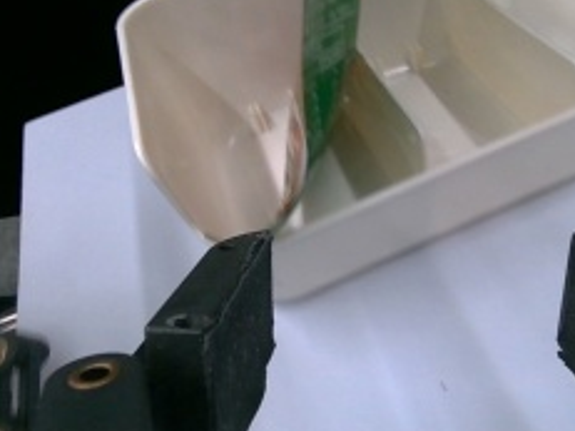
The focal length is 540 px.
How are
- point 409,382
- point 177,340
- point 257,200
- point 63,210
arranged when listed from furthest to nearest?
1. point 63,210
2. point 257,200
3. point 409,382
4. point 177,340

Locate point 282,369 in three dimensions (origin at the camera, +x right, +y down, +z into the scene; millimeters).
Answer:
(-1, 63, 223)

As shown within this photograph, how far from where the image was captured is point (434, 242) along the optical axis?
0.240 m

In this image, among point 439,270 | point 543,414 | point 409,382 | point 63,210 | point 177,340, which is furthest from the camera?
point 63,210

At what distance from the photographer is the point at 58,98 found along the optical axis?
1.060 metres

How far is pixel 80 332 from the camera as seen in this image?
0.877 ft

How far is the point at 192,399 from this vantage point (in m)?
0.072

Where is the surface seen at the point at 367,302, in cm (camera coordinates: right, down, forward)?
(3.5, 3.8, 23.1)

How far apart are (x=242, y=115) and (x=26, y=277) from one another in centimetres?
14.3

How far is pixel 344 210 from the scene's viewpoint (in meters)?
0.208

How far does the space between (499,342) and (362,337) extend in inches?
2.16

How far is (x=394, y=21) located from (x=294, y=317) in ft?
0.575

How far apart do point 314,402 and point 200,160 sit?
13.6cm

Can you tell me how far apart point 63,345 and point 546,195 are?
0.235 meters

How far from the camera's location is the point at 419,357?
0.677 ft

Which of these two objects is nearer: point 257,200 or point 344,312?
point 344,312

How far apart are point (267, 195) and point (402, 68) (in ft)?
0.373

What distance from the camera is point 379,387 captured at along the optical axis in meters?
0.204

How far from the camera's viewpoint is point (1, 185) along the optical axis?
120.1 cm

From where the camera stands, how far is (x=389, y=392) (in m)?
0.201

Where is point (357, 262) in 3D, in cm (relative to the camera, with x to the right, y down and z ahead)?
(3.0, 2.0, 23.1)

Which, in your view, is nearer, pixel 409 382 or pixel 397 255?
pixel 409 382

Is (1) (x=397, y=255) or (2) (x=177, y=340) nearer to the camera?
(2) (x=177, y=340)
